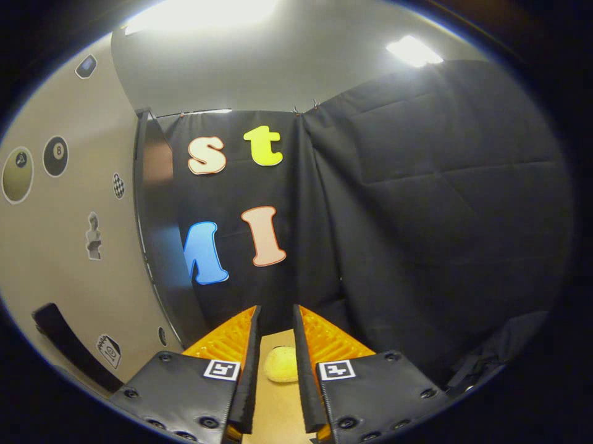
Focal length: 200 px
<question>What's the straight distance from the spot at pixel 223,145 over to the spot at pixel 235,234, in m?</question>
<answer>0.526 metres.</answer>
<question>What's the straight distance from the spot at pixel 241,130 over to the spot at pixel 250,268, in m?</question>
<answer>0.831 metres.</answer>
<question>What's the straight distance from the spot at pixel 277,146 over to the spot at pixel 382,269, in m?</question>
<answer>0.871 metres.</answer>
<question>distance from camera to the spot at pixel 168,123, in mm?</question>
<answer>776 millimetres.</answer>
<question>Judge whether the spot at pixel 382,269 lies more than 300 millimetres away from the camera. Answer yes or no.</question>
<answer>Yes.</answer>
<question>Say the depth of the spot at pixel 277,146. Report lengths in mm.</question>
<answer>1010 millimetres.</answer>
